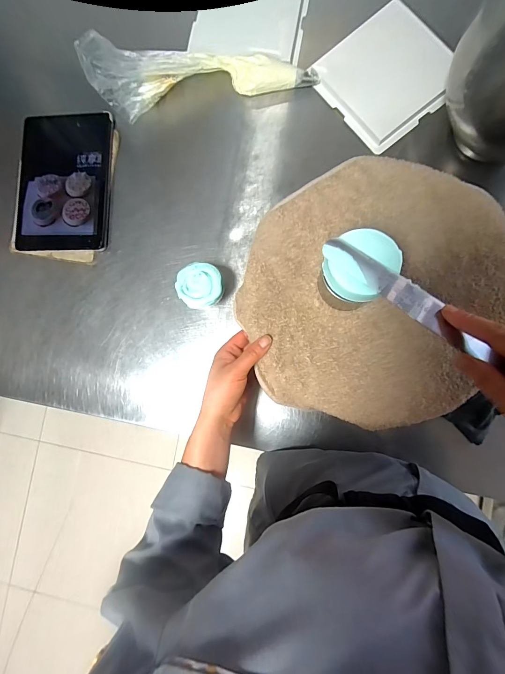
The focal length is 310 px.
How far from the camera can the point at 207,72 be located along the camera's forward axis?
1.748 feet

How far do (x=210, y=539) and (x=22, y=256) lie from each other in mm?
533

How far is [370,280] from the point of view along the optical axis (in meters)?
0.266

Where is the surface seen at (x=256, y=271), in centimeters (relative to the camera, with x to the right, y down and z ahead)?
(0.5, -7.6, 36.1)

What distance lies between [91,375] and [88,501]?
3.796ft

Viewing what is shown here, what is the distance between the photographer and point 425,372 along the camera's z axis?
13.33 inches

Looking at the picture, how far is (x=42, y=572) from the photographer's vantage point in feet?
4.252

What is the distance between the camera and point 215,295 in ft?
1.442

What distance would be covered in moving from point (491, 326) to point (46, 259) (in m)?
0.612

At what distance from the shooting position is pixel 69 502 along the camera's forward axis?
1332mm

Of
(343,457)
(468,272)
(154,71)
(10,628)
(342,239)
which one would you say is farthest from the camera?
(10,628)

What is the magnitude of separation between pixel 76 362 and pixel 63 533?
1252 mm

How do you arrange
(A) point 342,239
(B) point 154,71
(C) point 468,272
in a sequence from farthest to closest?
(B) point 154,71 > (C) point 468,272 > (A) point 342,239

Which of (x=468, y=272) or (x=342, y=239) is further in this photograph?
(x=468, y=272)

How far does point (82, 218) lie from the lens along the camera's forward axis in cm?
51.6

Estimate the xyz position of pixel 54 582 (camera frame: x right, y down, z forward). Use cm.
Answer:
(-83.1, 102.7, 130.4)

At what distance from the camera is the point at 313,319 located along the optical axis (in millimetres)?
354

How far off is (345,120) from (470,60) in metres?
0.164

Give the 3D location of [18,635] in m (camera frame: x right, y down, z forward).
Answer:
(-0.940, 1.200, 1.251)

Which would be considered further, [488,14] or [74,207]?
[74,207]

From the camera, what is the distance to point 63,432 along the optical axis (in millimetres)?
1326

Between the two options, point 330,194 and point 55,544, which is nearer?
point 330,194

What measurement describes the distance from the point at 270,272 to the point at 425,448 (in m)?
0.535
